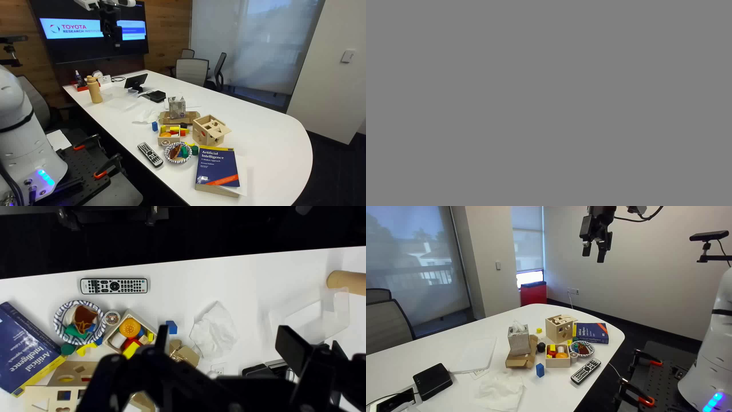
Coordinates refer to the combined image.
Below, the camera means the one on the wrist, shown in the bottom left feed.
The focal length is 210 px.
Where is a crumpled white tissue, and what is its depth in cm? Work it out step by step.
Location: (214, 332)
Edges: (195, 345), (232, 320)
Span in pixels = √((232 − 195)² + (345 − 320)²) = 45 px
True span ≈ 18.0 cm
Distance = focal length × true span / span in pixels = 210 × 18.0 / 45 = 84.0 cm
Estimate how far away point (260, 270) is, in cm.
81.0
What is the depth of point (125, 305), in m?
0.704
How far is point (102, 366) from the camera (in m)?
0.103
